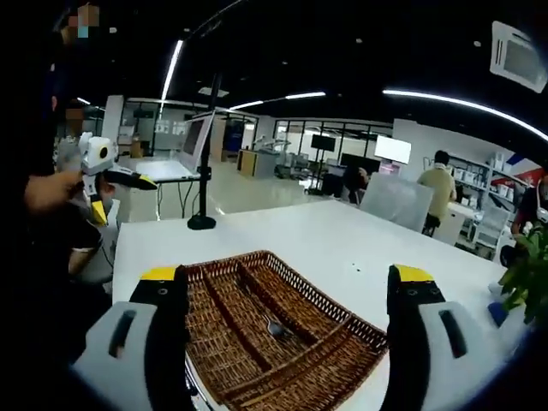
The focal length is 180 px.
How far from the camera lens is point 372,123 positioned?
4756 millimetres

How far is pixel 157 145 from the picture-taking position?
4.787 m

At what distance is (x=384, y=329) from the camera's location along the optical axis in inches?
9.58

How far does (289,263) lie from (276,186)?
421.0 cm

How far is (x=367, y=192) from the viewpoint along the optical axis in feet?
3.642

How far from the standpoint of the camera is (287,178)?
556.6 centimetres

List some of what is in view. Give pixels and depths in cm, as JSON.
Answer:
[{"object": "small utensil", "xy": [274, 326], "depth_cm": 24.9}, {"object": "tray", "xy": [282, 342], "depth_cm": 21.8}]

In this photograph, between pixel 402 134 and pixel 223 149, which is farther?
pixel 223 149

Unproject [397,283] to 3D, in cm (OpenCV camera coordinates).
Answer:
(6.4, 5.1, 7.6)

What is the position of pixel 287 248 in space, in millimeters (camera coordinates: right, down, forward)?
(13, 174, 533)

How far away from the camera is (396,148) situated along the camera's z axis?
2.449m

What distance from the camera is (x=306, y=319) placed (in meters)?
0.273

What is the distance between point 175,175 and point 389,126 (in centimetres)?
555.2

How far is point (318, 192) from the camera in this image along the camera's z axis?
15.020ft

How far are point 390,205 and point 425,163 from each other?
3.592 m

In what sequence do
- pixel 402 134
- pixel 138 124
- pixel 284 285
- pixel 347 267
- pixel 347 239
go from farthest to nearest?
pixel 138 124 → pixel 402 134 → pixel 347 239 → pixel 347 267 → pixel 284 285

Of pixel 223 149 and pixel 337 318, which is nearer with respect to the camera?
pixel 337 318

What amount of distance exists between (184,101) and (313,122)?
14.631 feet
